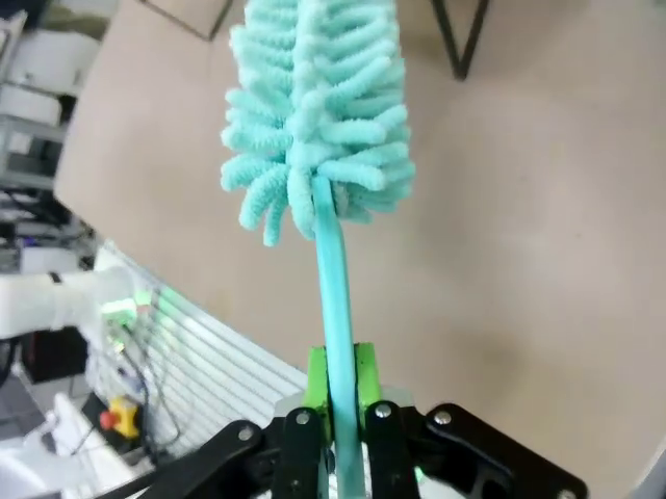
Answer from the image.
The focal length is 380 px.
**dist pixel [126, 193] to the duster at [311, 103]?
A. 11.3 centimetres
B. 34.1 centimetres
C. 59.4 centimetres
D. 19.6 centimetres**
C. 59.4 centimetres

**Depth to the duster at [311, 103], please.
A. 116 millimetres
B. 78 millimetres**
A. 116 millimetres

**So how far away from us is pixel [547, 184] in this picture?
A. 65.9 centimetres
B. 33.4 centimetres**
B. 33.4 centimetres

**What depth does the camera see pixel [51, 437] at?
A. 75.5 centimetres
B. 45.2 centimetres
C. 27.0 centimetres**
A. 75.5 centimetres

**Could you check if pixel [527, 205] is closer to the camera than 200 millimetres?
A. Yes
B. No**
B. No

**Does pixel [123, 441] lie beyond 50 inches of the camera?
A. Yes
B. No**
B. No

